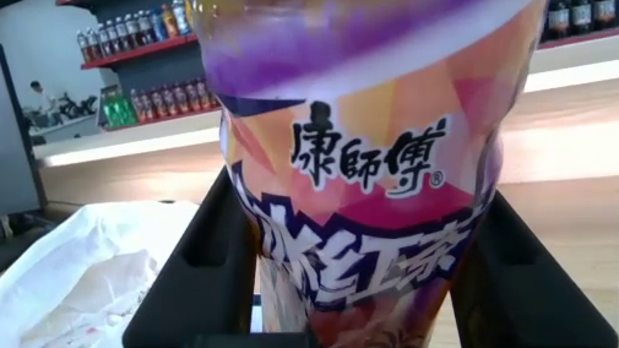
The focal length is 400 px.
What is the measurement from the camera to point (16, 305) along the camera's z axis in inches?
19.66

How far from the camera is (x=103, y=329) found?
0.436m

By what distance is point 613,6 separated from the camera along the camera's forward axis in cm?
150.8

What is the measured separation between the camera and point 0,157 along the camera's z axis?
718mm

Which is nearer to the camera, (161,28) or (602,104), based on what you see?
(602,104)

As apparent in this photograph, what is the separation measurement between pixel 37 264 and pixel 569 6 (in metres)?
1.905

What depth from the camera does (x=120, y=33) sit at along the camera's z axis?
86.41 inches

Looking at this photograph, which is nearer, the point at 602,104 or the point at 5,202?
the point at 602,104

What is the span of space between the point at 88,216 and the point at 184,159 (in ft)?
0.601

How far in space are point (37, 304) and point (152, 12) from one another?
1938 mm

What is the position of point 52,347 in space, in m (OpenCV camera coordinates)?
(-0.270, 0.182, 0.431)

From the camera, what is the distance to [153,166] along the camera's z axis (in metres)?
0.711

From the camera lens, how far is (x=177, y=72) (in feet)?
7.605

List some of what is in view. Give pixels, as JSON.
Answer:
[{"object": "bottle", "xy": [374, 124]}]

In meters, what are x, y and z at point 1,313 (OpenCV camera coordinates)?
(-0.366, 0.166, 0.489)

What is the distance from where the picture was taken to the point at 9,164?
72.0 centimetres

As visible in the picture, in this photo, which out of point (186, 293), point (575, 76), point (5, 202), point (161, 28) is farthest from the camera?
point (161, 28)

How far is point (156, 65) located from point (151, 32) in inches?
9.00
